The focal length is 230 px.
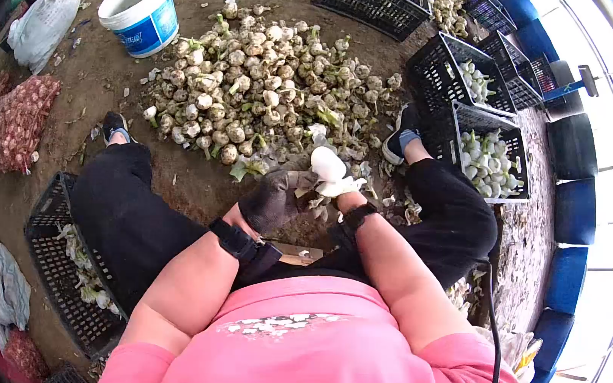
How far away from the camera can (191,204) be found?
60.6 cm

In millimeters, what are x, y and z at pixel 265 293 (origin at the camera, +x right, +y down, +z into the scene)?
(-51, 126, 265)

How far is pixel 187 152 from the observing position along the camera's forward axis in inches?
23.57

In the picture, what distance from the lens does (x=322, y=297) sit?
0.867 feet

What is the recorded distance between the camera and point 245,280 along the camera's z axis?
1.033ft

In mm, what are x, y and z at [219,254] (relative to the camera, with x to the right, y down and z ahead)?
(-111, 81, 278)

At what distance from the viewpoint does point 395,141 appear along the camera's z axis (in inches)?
27.50

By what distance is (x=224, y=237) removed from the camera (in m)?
0.30

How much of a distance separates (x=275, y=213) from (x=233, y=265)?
9.2 centimetres

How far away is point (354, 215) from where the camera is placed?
1.315 ft

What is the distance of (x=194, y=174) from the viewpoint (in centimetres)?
60.7

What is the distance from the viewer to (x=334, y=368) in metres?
0.14

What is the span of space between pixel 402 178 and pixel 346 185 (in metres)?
0.49

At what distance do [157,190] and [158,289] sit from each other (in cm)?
43.2

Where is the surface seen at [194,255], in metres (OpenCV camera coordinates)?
(-0.147, 0.083, 0.272)
